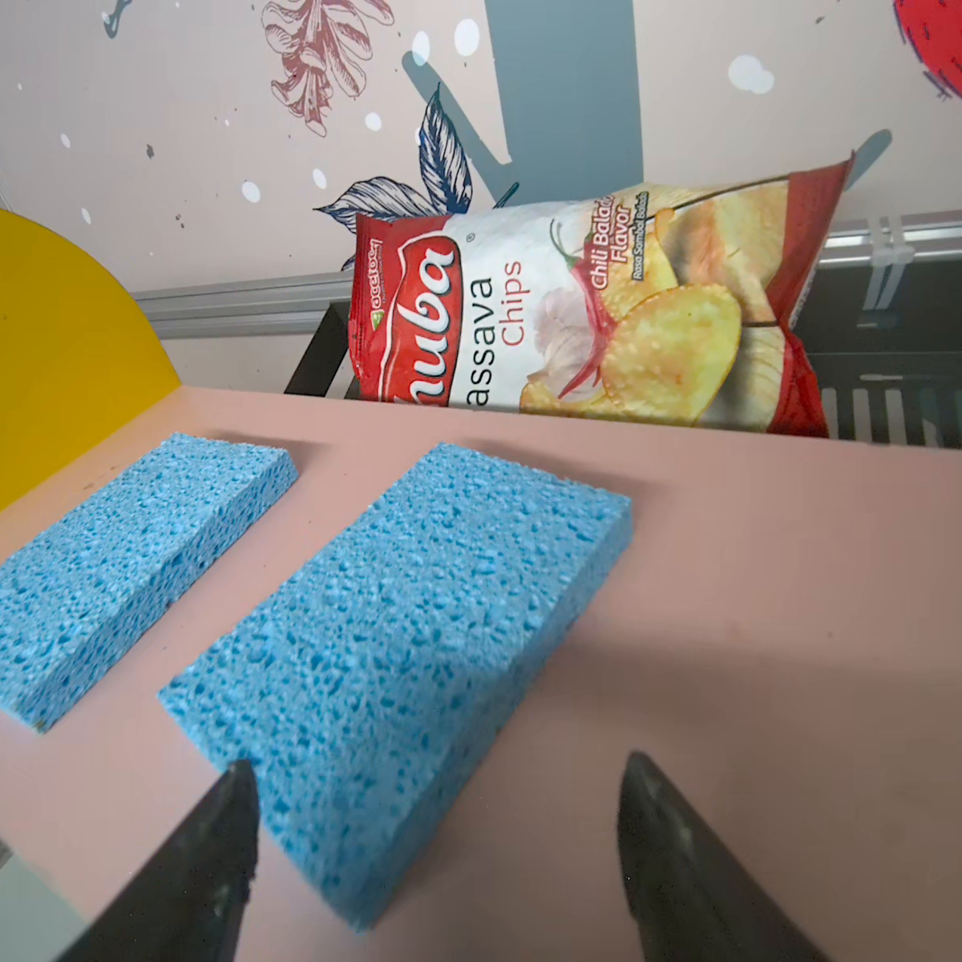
Prompt: How distant is the blue sponge @ <55, 616> from the gripper fingertips?
Response: ~152mm.

